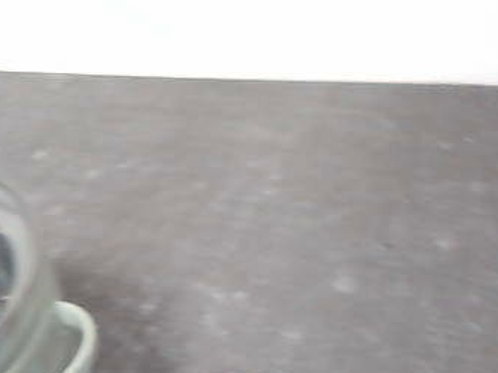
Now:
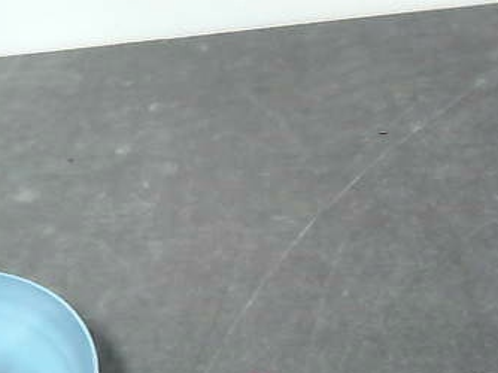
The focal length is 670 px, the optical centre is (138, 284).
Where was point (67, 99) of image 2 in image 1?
[379, 156]
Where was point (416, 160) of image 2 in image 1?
out of view
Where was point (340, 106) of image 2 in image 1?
out of view
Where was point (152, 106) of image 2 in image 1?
[476, 186]
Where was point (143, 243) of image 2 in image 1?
out of view
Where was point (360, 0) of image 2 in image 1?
out of view
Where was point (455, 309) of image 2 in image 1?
out of view
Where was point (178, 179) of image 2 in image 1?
out of view
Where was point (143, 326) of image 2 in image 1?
out of view
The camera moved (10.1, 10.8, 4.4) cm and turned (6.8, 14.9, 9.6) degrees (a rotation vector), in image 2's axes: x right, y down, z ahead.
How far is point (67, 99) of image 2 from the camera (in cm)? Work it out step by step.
In image 1: (379, 156)
Lens distortion: small
Without the rotation = (379, 156) rotated by (-6.8, -14.9, -9.6) degrees = (177, 220)
Parallax in y = 220 - 99 = 121 px
Pixels from centre = 220 - 284 = -64 px
Depth = (focal length · move down - pixels from centre · move ahead) / parallax = (670 · 10.8 - (-64) · 4.4) / 121 = (7236 - (-281.6)) / 121 = 7517.6 / 121 = 62.1 cm
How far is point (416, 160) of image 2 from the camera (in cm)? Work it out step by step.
In image 1: out of view, so can't triangulate
Depth ≈ 43.2 cm
